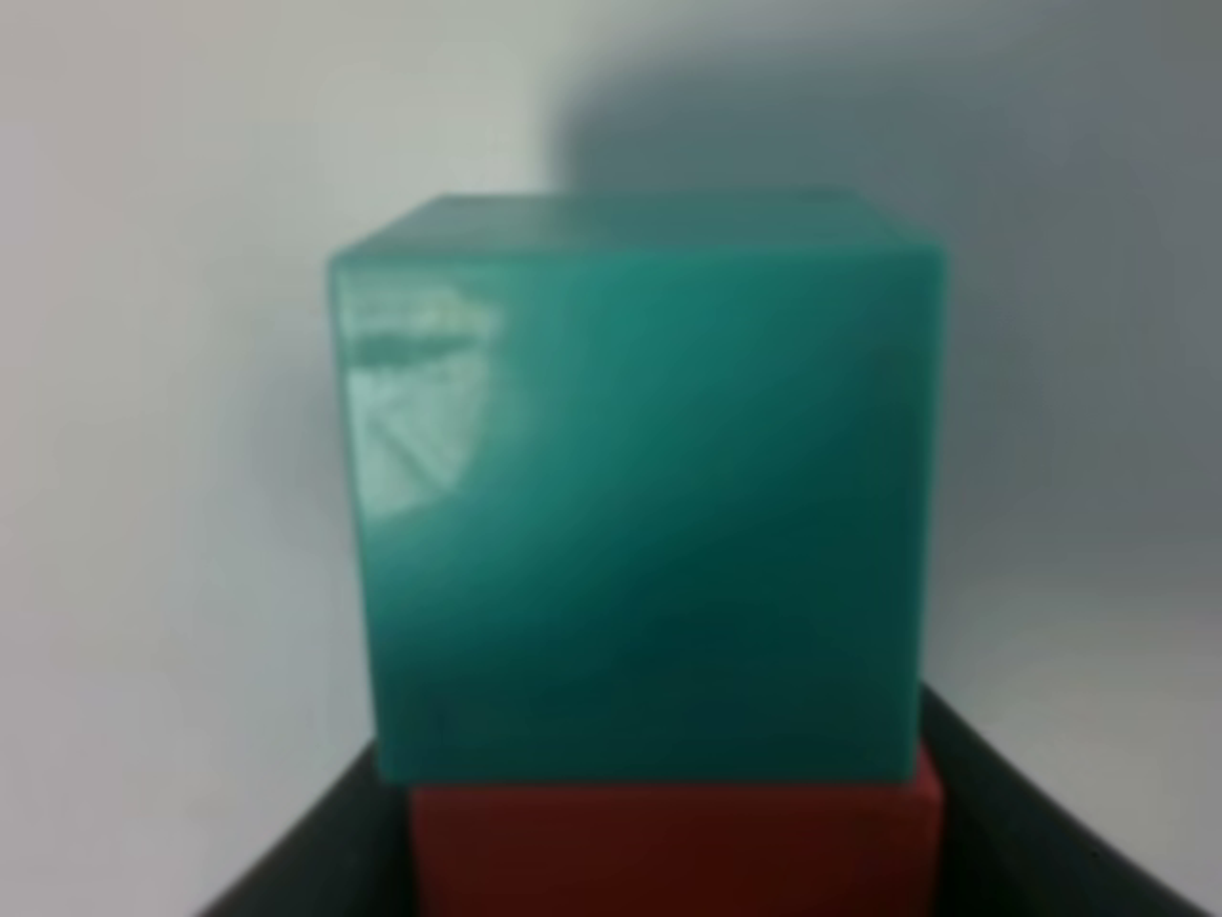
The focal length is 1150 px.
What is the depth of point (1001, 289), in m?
0.136
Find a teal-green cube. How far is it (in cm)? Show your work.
Location: (642, 415)
Edge pixels: (351, 488), (926, 485)
Size in the image = √((926 - 351)² + (488 - 485)²) = 575 px
Real size ≈ 4.2 cm
Distance from the camera = focal length × real size / size in the image = 1150 × 4.2 / 575 = 8.4 cm
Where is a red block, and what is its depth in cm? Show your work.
Location: (503, 851)
Edge pixels: (416, 868), (938, 834)
Size in the image = √((938 - 416)² + (868 - 834)²) = 523 px
Real size ≈ 4.3 cm
Distance from the camera = focal length × real size / size in the image = 1150 × 4.3 / 523 = 9.5 cm
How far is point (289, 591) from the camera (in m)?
0.161
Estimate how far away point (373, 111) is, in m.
0.139
